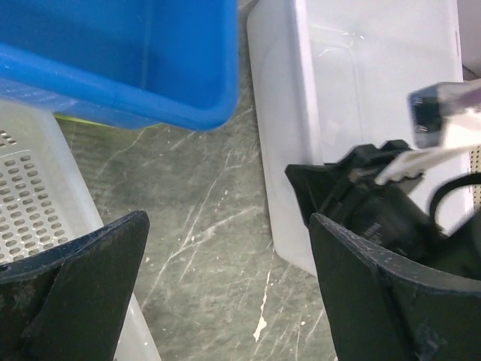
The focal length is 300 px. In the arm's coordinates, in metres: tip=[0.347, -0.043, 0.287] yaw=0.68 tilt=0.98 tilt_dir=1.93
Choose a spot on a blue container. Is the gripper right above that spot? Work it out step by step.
Blue container: at (131, 64)
Where the gripper would land: (158, 202)
Gap right in the picture: about -0.044 m
Gap up in the picture: about 0.157 m
Picture right, in the arm's axes = (cos(yaw), sin(yaw)) = (cos(0.68), sin(0.68)) = (0.778, 0.629)
Picture up, in the arm's axes = (-sin(yaw), cos(yaw)) = (-0.629, 0.778)
Move = gap right * picture right + gap up * picture up = -0.044 * (0.778, 0.629) + 0.157 * (-0.629, 0.778) = (-0.133, 0.094) m
Target = tip + move = (0.347, -0.043) + (-0.133, 0.094) = (0.214, 0.051) m
Length of the move = sqrt((-0.133)^2 + 0.094^2) = 0.163 m
Lined up (within 0.02 m)? 0.163 >= 0.02, so no
